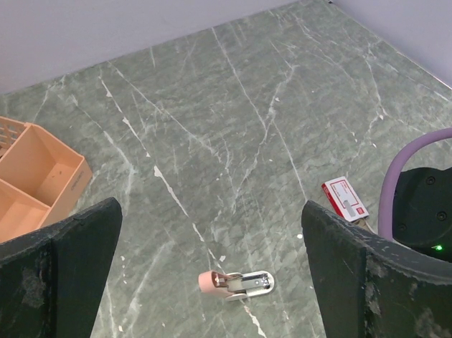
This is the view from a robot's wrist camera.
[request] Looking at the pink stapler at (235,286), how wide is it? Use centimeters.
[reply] Close to 3.0 centimeters.
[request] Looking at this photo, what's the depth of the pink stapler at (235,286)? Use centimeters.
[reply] 36.9 centimeters from the camera.
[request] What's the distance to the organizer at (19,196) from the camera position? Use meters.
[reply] Its depth is about 0.380 meters.
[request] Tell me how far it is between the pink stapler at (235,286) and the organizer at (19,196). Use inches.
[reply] They're about 11.3 inches apart.
